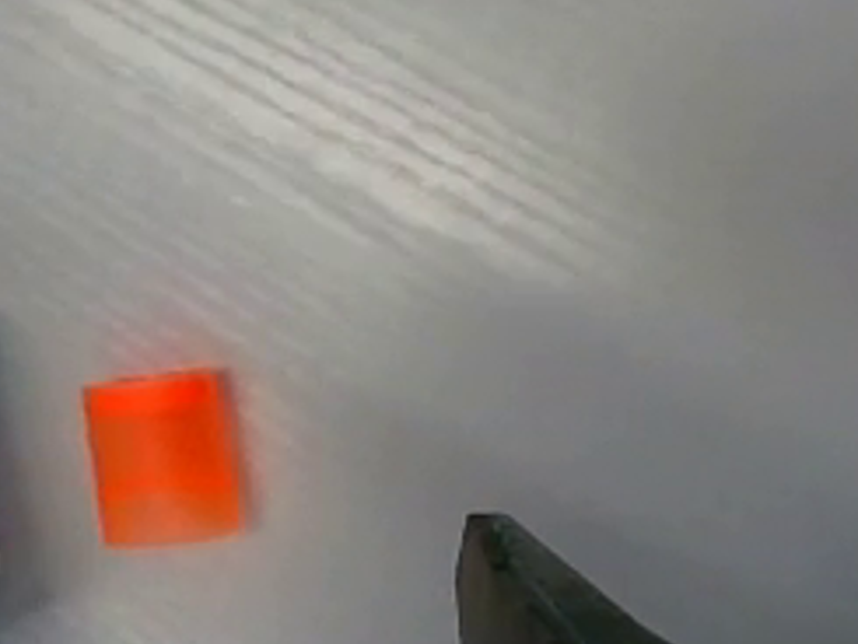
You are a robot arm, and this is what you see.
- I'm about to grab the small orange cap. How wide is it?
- I'd say 0.026 metres.
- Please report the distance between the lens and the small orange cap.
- The camera is 0.250 metres from the small orange cap.
